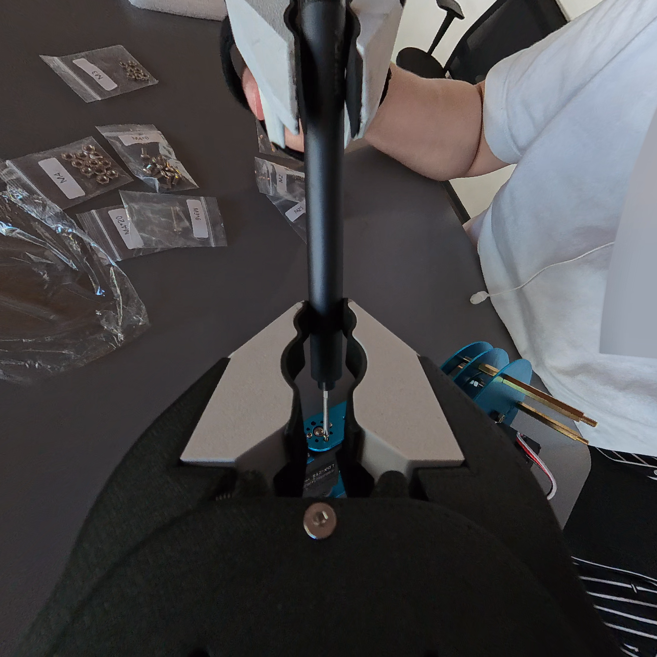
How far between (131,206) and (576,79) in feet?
1.300

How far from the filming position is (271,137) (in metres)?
0.139

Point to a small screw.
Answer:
[319, 430]

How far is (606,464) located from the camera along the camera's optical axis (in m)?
0.869

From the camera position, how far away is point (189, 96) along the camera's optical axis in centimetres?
24.4

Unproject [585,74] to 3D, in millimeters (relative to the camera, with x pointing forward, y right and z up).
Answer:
(249, 232, 229)

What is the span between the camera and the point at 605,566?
74.1cm

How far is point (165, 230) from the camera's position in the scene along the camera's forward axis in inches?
7.83

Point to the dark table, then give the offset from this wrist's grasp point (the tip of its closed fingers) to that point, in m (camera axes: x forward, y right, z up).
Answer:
(248,302), offset (0.064, -0.062, 0.006)

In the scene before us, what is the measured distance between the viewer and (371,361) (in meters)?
0.093

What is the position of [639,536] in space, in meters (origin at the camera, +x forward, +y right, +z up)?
(0.736, 0.831, -0.554)

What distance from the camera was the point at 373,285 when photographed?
27.8 centimetres

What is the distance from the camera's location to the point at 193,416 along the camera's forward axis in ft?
0.244

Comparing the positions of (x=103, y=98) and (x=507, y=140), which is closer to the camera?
(x=103, y=98)

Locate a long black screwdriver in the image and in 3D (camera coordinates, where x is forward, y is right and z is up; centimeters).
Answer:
(324, 213), at (11.2, -0.2, 4.7)

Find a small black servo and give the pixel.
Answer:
(318, 474)

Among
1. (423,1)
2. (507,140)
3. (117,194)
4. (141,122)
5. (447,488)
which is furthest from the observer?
(423,1)

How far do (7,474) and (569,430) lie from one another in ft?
0.976

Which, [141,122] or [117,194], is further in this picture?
[141,122]

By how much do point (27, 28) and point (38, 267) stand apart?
0.625ft

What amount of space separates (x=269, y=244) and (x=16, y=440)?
0.643 ft
